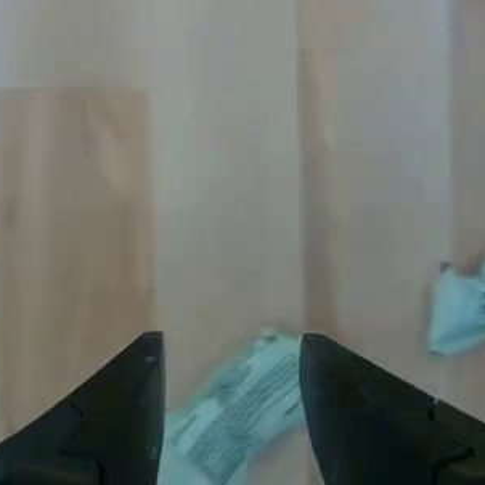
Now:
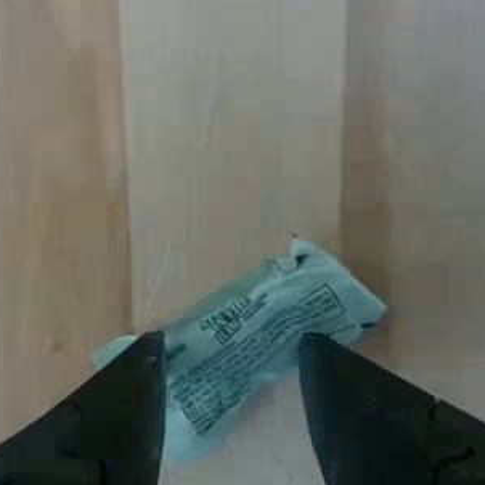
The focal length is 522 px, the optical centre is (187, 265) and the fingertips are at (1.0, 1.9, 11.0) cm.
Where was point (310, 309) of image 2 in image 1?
[283, 374]
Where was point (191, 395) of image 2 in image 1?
[206, 458]
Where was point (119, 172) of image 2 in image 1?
[148, 289]
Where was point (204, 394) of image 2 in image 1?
[216, 453]
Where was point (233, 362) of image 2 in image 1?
[234, 420]
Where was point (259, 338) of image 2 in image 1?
[249, 400]
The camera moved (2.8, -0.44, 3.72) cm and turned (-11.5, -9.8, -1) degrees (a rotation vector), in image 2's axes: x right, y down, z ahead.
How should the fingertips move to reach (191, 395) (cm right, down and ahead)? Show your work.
Same point in image 1: (206, 458)
Lens distortion: small
Without the rotation = (206, 458) rotated by (11.5, 9.8, 1) degrees = (291, 349)
Parallax in x = 291 - 191 = 100 px
Pixels from centre = 291 - 187 = 104 px
Depth = (focal length · move right - pixels from centre · move ahead) / parallax = (522 · 2.8 - 104 · 3.72) / 100 = (1461.6 - 386.88) / 100 = 1074.72 / 100 = 10.7 cm
Right of the camera = (x - centre x) · depth / focal length = (191 - 187) · 10.7 / 522 = 0.1 cm
Down from the camera = (y - centre y) · depth / focal length = (395 - 265) · 10.7 / 522 = 2.7 cm
Offset = (right, down, depth) - fingertips = (0.1, 2.7, 10.7) - (1.0, 1.9, 11.0) = (-0.9, 0.8, -0.3) cm
If I closed now, would that point be between the fingertips? yes
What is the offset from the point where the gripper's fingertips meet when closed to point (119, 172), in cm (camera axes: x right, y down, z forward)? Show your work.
Same point in image 1: (148, 289)
Lens distortion: small
Without the rotation = (148, 289) rotated by (11.5, 9.8, 1) degrees = (238, 183)
Parallax in x = 238 - 119 = 119 px
Pixels from centre = 238 - 187 = 51 px
Depth = (focal length · move right - pixels from centre · move ahead) / parallax = (522 · 2.8 - 51 · 3.72) / 119 = (1461.6 - 189.72) / 119 = 1271.88 / 119 = 10.7 cm
Right of the camera = (x - centre x) · depth / focal length = (119 - 187) · 10.7 / 522 = -1.4 cm
Down from the camera = (y - centre y) · depth / focal length = (172 - 265) · 10.7 / 522 = -1.9 cm
Offset = (right, down, depth) - fingertips = (-1.4, -1.9, 10.7) - (1.0, 1.9, 11.0) = (-2.4, -3.8, -0.3) cm
If I closed now, would that point be between the fingertips? no
